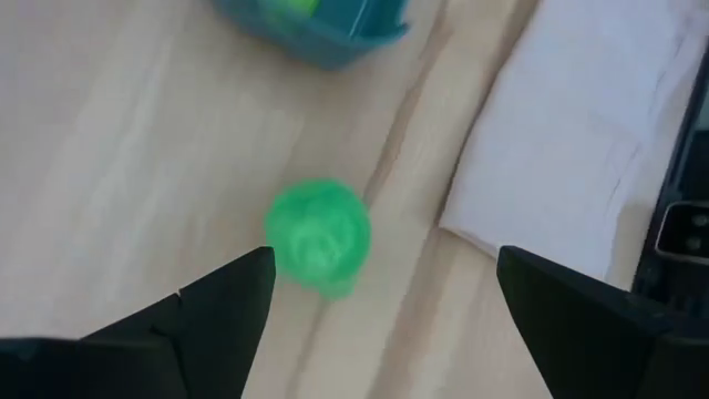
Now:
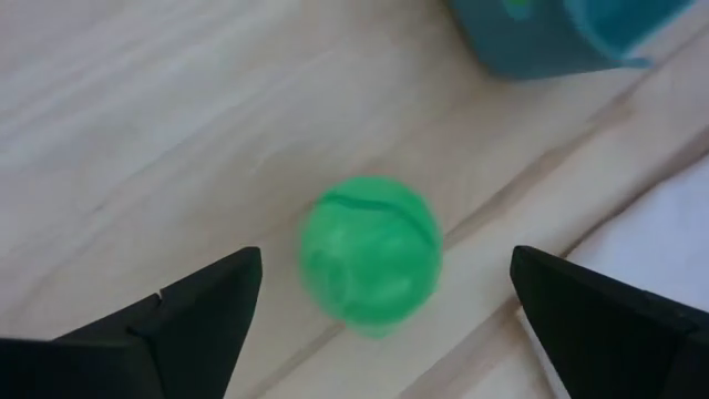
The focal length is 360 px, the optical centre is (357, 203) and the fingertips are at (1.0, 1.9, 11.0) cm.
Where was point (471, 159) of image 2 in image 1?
[349, 133]
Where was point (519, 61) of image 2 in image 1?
[328, 62]
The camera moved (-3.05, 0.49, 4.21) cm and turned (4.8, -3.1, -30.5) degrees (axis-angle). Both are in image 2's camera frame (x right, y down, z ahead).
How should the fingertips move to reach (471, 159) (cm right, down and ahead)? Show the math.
In image 1: (349, 133)
Lens distortion: small
Corrected for the turn = (349, 133) rotated by (-4.8, 3.1, 30.5) degrees = (396, 173)
Disparity in x = 396 - 471 = -75 px
Pixels from centre = 396 - 357 = 39 px
Depth = (focal length · move right - pixels from centre · move ahead) / disparity = (360 · (-3.05) - 39 · 4.21) / (-75) = (-1098 - 164.19) / (-75) = -1262.19 / (-75) = 16.8 cm
Right of the camera = (x - centre x) · depth / focal length = (471 - 357) · 16.8 / 360 = 5.3 cm
Down from the camera = (y - centre y) · depth / focal length = (159 - 203) · 16.8 / 360 = -2.1 cm
From the fingertips = (right, down, depth) - fingertips = (5.3, -2.1, 16.8) - (1.0, 1.9, 11.0) = (4.3, -4.0, 5.8) cm
Between the fingers? no
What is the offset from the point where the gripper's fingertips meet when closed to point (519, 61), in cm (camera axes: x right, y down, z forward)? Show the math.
In image 1: (328, 62)
Lens distortion: small
Corrected for the turn = (328, 62) rotated by (-4.8, 3.1, 30.5) degrees = (413, 104)
Disparity in x = 413 - 519 = -106 px
Pixels from centre = 413 - 357 = 56 px
Depth = (focal length · move right - pixels from centre · move ahead) / disparity = (360 · (-3.05) - 56 · 4.21) / (-106) = (-1098 - 235.76) / (-106) = -1333.76 / (-106) = 12.6 cm
Right of the camera = (x - centre x) · depth / focal length = (519 - 357) · 12.6 / 360 = 5.7 cm
Down from the camera = (y - centre y) · depth / focal length = (61 - 203) · 12.6 / 360 = -5.0 cm
From the fingertips = (right, down, depth) - fingertips = (5.7, -5.0, 12.6) - (1.0, 1.9, 11.0) = (4.7, -6.9, 1.6) cm
Between the fingers? no
